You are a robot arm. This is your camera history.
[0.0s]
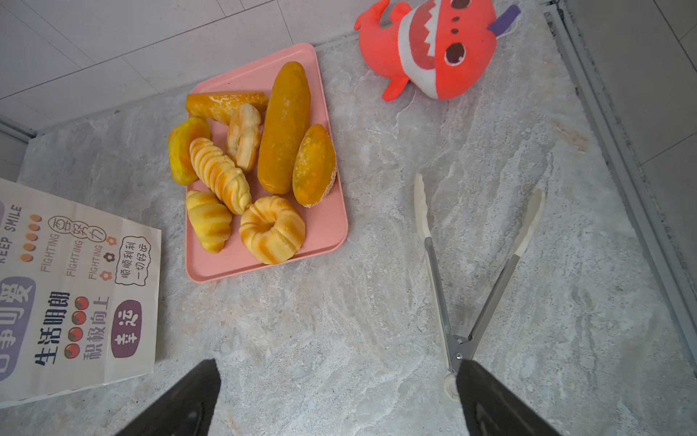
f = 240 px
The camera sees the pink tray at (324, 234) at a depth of 361 mm.
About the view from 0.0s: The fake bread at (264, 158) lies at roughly 356 mm from the camera.
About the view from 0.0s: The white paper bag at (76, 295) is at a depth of 303 mm.
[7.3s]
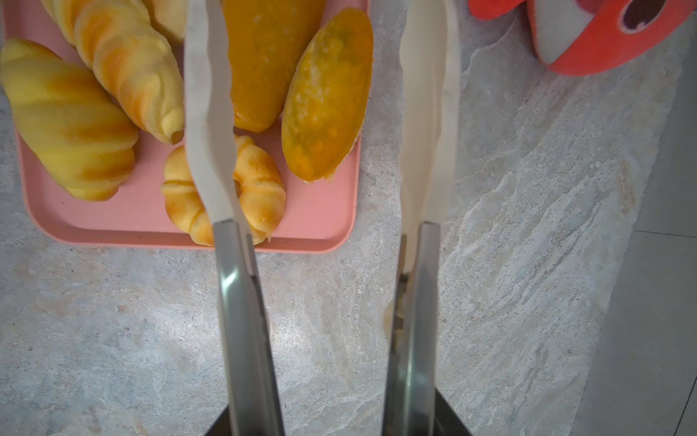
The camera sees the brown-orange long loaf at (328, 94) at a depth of 170 mm.
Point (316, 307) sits 251 mm from the camera.
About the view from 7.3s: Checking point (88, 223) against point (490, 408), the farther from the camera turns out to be point (490, 408).
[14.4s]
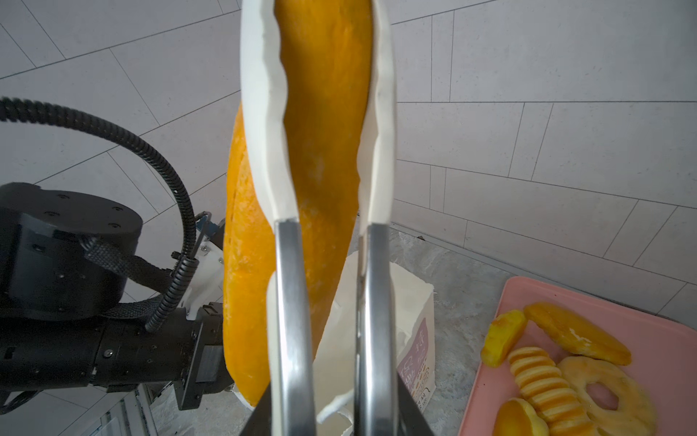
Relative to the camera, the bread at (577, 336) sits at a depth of 386 mm.
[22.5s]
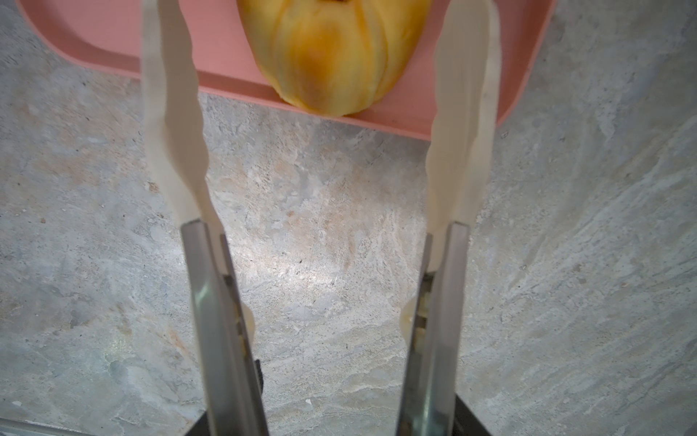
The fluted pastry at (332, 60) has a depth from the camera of 96 mm.
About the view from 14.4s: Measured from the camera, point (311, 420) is 62 mm away.
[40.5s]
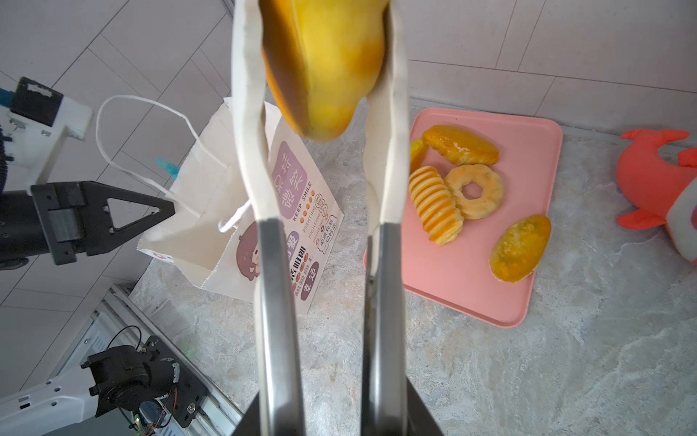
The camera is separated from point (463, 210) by 434 mm.
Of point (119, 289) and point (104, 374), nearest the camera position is point (104, 374).
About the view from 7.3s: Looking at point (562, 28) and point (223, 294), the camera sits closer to point (223, 294).
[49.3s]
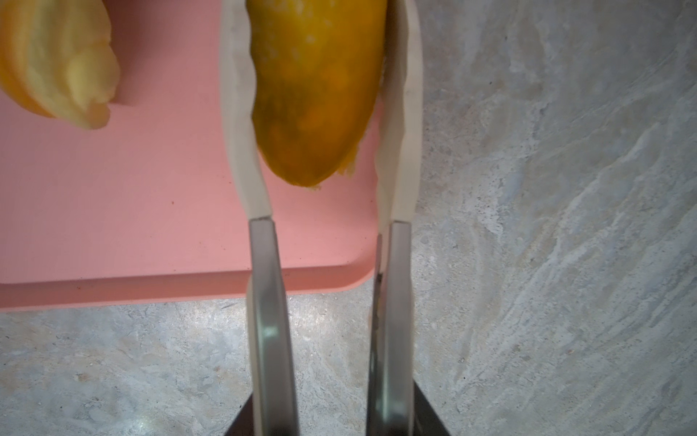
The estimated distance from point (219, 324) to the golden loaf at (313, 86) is 151 mm.
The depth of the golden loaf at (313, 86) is 86 mm.
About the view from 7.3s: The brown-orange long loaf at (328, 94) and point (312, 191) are 82 mm apart.
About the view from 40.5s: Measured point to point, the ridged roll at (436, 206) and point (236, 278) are 334 mm apart.
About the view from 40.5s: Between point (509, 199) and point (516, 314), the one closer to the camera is point (516, 314).
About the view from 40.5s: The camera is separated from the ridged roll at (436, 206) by 422 mm.
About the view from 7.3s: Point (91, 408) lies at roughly 240 mm from the camera.
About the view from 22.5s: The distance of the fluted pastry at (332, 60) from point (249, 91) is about 67 mm.
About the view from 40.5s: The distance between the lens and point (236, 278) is 273 mm.
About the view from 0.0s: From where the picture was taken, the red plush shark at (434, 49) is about 312 mm away.
